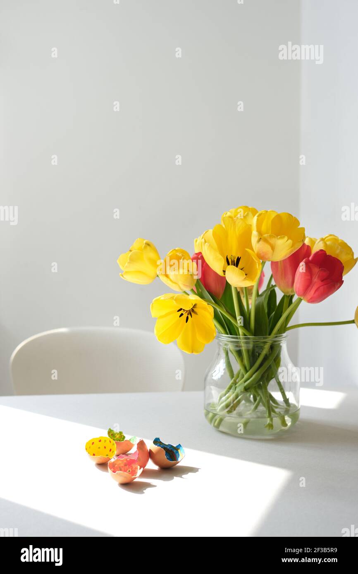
Operator: Longest side of the painted eggshell seen at column 165, row 454 — how long? (Unit: centimetres) Roughly is fine.
Robot: 5
Operator: How wide is the painted eggshell seen at column 165, row 454 from the gripper's point of view? (Unit: centimetres) Roughly is fine.
Robot: 4
Operator: How wide is the glass jar vase seen at column 252, row 387, so I know how far to open the claw? (Unit: centimetres) Roughly is fine.
Robot: 15
Operator: How far does the yellow tulip seen at column 230, row 251 extend at its longest? (Unit: centimetres) Roughly is fine.
Robot: 10
